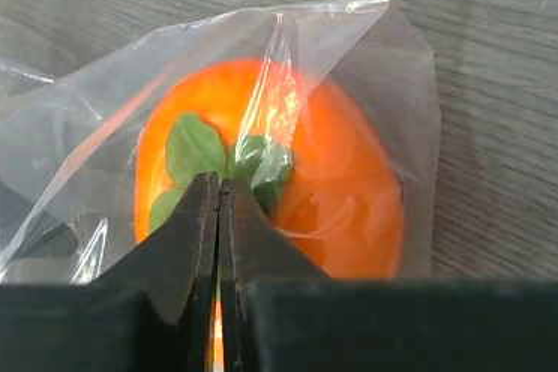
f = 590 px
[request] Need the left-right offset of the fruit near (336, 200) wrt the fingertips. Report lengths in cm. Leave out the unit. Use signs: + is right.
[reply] 2.8
